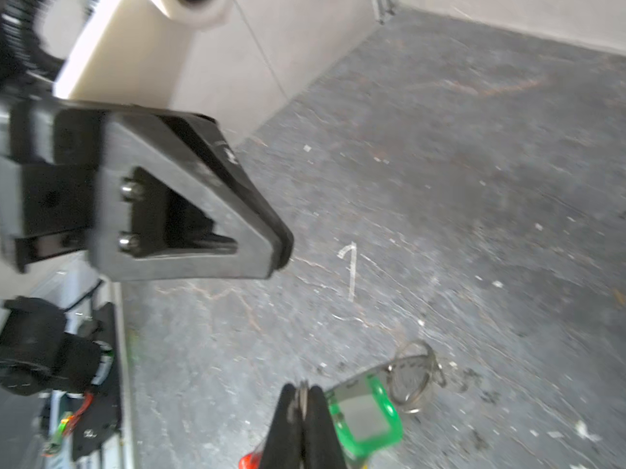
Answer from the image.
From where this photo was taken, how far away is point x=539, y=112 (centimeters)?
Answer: 38.5
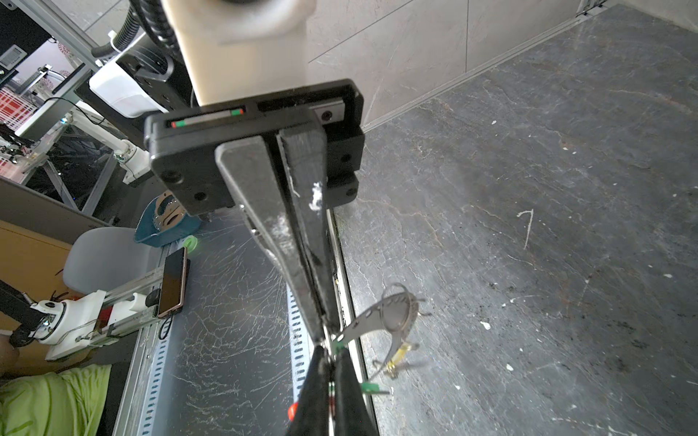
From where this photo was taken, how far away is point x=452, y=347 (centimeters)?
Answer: 36.0
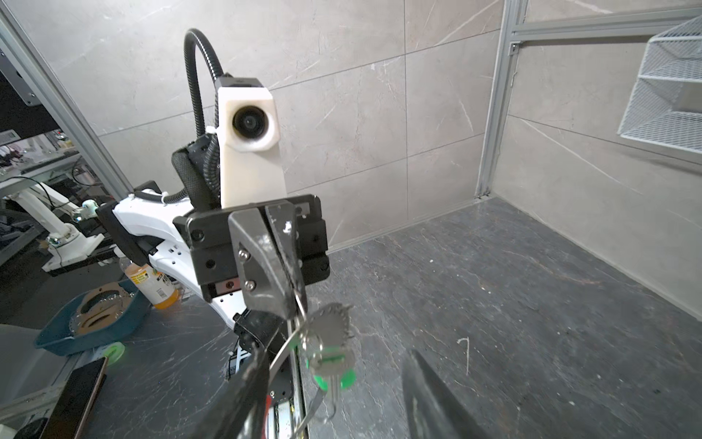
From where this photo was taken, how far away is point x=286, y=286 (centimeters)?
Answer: 12.2
